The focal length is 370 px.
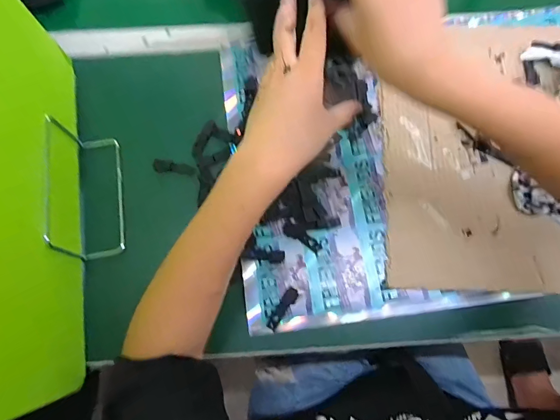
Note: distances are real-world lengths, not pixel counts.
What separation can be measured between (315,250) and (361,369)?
0.208 meters

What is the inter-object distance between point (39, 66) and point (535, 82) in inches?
24.15

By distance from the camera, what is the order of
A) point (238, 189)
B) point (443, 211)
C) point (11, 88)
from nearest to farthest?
point (238, 189) < point (11, 88) < point (443, 211)

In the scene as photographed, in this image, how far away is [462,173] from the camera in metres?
0.462

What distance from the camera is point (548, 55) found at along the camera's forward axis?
0.495 metres

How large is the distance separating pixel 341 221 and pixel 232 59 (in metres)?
0.269

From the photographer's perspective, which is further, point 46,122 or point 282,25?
point 46,122

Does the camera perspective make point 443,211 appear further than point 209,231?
Yes

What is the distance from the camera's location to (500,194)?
0.451 metres

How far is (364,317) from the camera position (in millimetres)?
415

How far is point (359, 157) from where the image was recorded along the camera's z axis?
0.472m

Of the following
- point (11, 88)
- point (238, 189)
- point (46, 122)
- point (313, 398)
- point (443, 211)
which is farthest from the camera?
point (313, 398)

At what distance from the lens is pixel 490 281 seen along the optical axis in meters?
0.428

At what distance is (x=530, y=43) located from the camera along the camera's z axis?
0.516 meters

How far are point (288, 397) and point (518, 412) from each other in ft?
0.906

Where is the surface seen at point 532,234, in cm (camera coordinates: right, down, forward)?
(29.8, 2.8, 43.7)

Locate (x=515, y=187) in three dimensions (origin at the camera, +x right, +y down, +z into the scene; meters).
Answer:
(0.286, -0.027, 0.448)

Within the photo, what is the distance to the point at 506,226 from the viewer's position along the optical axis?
441 mm

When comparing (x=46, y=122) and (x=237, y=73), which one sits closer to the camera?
(x=46, y=122)

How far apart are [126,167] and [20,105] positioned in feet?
0.414

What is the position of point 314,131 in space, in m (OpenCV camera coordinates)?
(0.030, -0.068, 0.321)

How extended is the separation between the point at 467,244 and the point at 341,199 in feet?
0.518

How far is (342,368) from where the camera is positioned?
1.673ft
